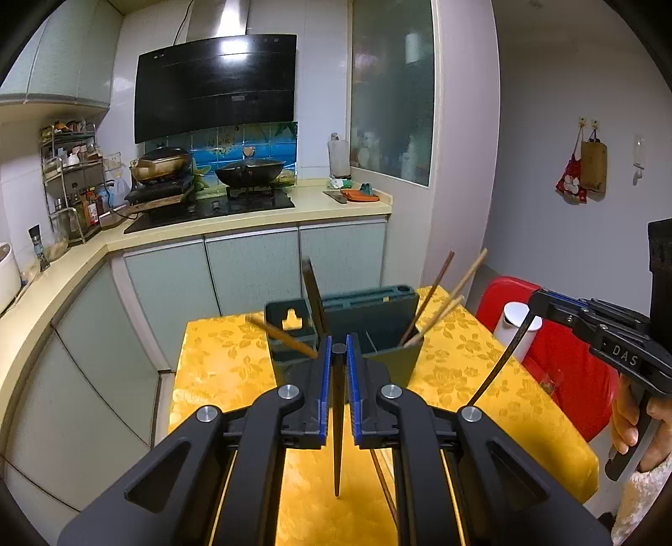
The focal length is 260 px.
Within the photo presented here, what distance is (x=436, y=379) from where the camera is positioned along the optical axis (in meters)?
0.41

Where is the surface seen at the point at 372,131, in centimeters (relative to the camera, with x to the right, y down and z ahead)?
(18.2, -71.8, 110.3)

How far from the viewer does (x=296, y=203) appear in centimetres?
105.1

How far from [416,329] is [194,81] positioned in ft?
4.58

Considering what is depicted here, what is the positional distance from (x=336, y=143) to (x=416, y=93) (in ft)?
2.07

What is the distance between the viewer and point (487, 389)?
37.9 centimetres

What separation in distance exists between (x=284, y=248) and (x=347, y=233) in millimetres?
265

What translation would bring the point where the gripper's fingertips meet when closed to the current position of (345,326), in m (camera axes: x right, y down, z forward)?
(0.013, 0.028, 0.211)

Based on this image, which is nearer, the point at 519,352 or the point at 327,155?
the point at 519,352

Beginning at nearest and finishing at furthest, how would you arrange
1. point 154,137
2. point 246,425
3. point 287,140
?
point 246,425, point 154,137, point 287,140

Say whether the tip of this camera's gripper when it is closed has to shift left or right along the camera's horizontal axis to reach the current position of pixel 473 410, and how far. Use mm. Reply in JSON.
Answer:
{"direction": "right", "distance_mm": 42}

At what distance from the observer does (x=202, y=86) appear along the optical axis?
87.2 centimetres

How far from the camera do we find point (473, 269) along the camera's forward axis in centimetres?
30.1

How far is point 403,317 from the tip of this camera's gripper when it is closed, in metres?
0.26

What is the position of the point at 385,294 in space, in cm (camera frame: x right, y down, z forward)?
(6.9, 2.1, 35.4)

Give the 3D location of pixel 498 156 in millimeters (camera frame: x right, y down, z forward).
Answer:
(1407, -1060, 1717)

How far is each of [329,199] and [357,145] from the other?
430 millimetres

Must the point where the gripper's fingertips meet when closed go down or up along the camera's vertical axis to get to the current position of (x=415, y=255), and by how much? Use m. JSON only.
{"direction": "up", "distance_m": 0.123}

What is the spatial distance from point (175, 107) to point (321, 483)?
147.7 centimetres

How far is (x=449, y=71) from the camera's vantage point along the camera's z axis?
569 millimetres

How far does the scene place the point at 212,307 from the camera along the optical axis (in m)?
1.01

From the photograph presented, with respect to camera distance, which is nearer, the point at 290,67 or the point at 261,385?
the point at 261,385

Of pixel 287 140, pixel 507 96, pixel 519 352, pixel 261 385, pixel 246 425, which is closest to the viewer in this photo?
pixel 246 425

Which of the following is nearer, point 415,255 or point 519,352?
point 519,352

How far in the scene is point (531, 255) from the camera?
5.427ft

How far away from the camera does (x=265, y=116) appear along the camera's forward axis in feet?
3.52

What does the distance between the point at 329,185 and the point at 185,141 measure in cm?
86.6
